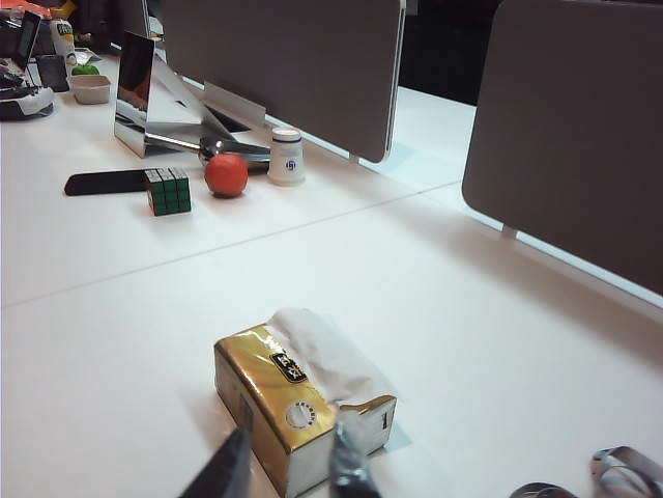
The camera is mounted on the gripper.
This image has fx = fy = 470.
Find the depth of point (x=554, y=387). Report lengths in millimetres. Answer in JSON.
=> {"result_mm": 475}
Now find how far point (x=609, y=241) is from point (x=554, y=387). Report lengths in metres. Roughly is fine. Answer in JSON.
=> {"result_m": 0.26}
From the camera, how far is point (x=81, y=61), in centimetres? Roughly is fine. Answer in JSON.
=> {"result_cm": 165}
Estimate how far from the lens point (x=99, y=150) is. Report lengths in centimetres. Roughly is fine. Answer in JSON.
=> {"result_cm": 100}
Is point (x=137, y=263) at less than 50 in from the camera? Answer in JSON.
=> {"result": true}
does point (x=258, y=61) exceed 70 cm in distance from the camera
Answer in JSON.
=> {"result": true}
